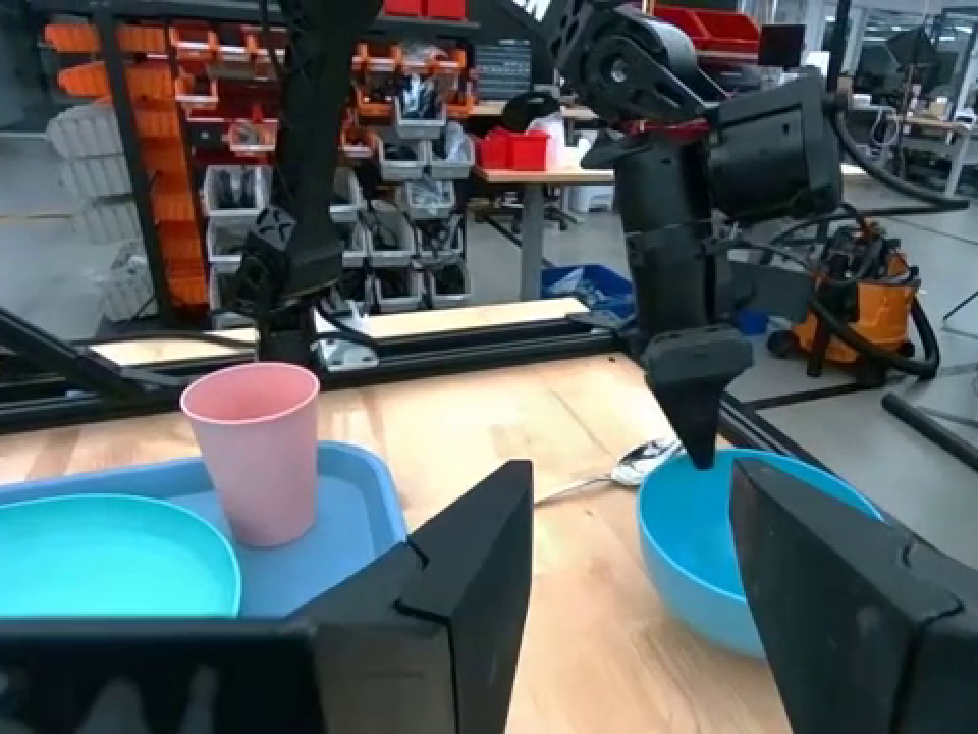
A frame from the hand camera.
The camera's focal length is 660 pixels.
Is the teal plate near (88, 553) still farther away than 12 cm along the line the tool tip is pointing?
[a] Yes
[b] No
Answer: a
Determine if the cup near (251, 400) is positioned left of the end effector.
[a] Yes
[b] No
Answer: a
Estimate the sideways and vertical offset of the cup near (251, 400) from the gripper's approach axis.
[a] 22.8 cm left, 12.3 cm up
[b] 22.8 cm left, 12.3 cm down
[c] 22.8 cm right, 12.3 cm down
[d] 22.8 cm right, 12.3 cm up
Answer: b
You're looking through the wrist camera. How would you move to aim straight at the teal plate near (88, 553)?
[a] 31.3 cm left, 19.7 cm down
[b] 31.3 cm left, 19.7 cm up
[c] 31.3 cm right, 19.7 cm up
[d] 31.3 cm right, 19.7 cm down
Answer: a
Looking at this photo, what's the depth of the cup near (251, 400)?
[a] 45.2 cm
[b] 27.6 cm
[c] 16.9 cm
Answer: a
